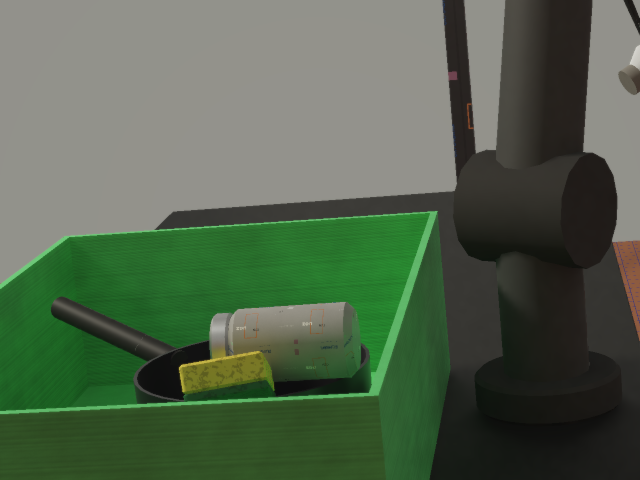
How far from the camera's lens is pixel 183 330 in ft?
5.52

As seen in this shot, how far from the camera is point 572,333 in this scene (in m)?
1.47

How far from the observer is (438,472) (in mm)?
1372

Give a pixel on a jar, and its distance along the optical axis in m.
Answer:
(293, 339), 1.238 m

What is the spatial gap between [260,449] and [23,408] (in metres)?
0.51

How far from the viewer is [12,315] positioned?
4.892 feet

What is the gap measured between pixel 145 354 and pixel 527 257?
1.187 ft

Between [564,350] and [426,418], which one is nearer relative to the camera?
[426,418]

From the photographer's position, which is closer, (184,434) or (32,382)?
(184,434)

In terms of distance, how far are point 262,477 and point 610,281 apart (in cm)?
98.1

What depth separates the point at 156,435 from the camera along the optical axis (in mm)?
1070

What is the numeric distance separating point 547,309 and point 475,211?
11.3 centimetres

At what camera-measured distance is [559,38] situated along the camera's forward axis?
1.44 m

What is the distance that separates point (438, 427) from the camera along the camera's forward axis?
1.47 m

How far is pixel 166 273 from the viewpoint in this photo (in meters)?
1.67

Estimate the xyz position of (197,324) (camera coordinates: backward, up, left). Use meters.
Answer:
(-1.678, -0.090, 0.131)

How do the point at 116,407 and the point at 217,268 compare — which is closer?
the point at 116,407

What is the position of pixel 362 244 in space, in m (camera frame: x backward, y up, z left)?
(-1.633, -0.005, -0.044)
